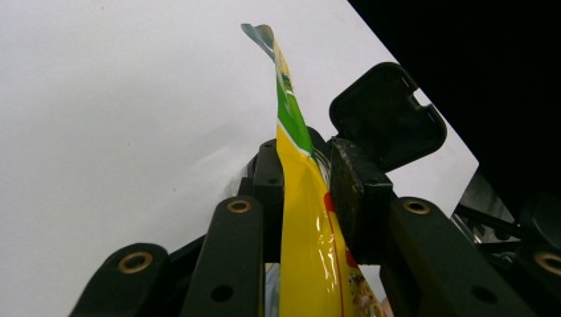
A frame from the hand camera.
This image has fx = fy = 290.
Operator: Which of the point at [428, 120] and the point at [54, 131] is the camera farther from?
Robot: the point at [54, 131]
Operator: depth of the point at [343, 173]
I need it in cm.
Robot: 9.3 cm
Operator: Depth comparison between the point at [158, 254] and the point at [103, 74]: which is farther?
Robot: the point at [103, 74]
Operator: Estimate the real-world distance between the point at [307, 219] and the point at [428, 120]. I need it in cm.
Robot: 14.7 cm
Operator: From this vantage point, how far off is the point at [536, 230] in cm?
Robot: 35.5 cm
